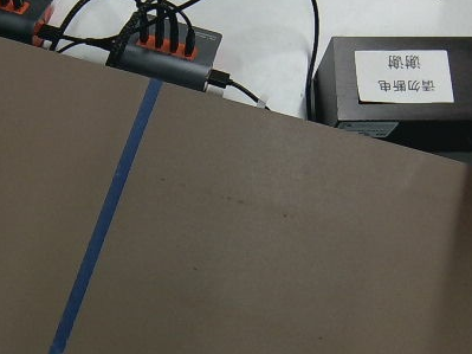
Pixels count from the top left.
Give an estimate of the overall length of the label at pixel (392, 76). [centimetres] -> roughly 7.9 cm
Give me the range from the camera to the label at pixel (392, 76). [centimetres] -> roughly 47.0 cm
